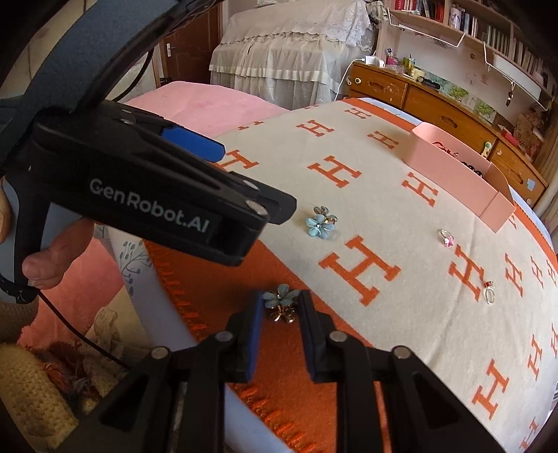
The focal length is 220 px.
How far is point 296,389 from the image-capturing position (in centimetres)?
9.7

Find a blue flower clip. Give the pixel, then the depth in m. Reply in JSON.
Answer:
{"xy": [280, 302], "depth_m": 0.121}

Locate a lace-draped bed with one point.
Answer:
(289, 46)

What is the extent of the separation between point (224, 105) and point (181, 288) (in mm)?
821

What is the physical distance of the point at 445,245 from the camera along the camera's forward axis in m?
0.158

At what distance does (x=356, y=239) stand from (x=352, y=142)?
17.4 cm

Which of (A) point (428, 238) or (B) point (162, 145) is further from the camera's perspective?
(A) point (428, 238)

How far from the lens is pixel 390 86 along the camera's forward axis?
75.3cm

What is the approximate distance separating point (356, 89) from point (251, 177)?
1142mm

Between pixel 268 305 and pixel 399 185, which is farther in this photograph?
pixel 399 185

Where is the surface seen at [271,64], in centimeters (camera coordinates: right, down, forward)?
(-5.5, -120.6, 110.2)

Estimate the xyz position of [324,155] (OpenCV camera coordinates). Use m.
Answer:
(0.053, -0.099, 0.234)

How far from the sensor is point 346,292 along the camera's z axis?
0.440 ft

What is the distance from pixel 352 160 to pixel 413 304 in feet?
0.574

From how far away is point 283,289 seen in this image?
0.127m

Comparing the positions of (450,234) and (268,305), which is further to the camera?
(450,234)

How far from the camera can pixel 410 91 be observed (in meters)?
0.695

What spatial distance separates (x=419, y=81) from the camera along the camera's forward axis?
813 millimetres

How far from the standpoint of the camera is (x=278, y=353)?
0.110 meters
